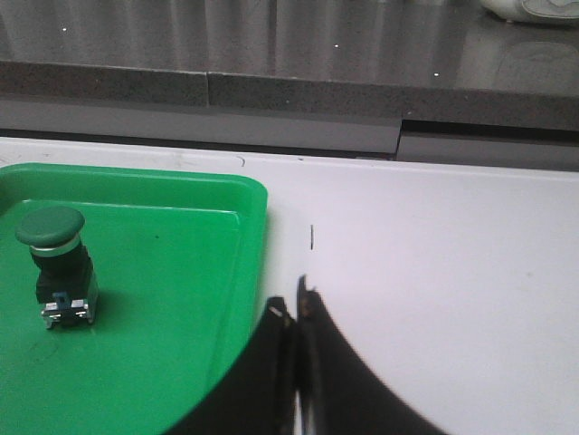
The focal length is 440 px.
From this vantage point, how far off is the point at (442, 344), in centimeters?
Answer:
Approximately 30.5 centimeters.
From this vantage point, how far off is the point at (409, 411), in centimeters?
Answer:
Approximately 6.5 centimeters.
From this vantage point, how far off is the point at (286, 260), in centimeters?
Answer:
Approximately 37.4 centimeters.
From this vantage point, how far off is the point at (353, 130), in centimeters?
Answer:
Approximately 53.3 centimeters.
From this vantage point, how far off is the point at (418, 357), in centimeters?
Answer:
Approximately 29.6 centimeters.
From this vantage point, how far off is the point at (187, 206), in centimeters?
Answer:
Approximately 42.6 centimeters.
